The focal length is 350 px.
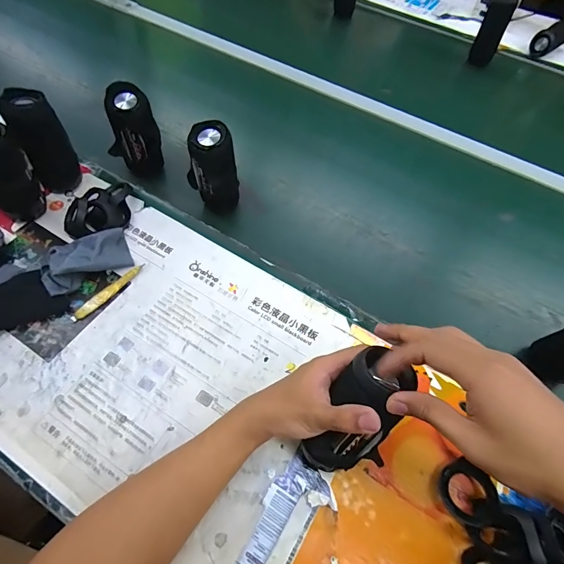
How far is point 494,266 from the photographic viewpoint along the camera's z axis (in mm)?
615

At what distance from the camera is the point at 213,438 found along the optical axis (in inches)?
13.59

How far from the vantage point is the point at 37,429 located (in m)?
0.41

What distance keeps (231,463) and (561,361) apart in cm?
45.2

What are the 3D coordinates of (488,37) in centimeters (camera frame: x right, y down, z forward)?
(57.3, -67.7, 96.3)

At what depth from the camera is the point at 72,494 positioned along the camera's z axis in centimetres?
38.0

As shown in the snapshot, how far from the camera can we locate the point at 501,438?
23.2 centimetres

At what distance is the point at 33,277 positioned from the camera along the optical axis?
19.32 inches

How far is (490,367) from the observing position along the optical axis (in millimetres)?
241

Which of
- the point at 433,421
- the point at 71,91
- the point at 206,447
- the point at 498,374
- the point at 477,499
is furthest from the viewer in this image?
the point at 71,91

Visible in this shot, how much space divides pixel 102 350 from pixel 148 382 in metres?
0.08

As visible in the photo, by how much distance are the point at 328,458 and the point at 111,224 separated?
455 mm

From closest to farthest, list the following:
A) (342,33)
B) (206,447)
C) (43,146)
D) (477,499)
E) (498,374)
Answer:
(498,374) < (206,447) < (477,499) < (43,146) < (342,33)

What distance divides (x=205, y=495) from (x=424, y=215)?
585mm

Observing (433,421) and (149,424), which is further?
(149,424)

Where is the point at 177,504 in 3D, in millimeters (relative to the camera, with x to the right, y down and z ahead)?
(-99, 210, 327)

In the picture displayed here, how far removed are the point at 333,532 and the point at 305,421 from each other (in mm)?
146

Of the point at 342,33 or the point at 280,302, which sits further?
the point at 342,33

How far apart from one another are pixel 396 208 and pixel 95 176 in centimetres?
56.0

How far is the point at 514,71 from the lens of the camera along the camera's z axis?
1088mm

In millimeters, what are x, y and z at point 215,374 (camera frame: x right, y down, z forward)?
(-87, 121, 455)

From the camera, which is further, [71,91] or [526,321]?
[71,91]

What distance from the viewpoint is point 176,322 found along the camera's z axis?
0.49m
